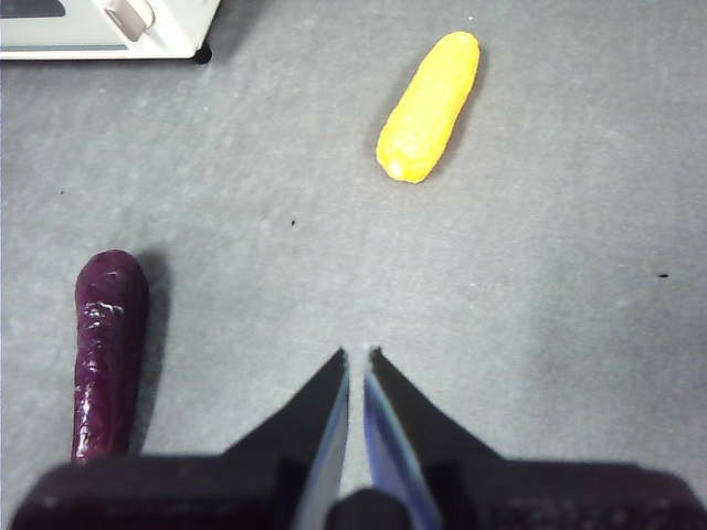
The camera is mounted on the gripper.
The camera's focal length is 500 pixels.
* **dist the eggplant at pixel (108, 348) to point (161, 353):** 1.5 in
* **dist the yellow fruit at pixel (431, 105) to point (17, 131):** 15.5 in
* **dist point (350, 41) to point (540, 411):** 13.1 in
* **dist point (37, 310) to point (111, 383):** 4.9 in
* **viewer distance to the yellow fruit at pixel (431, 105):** 13.4 in
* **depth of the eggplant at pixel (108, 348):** 12.4 in
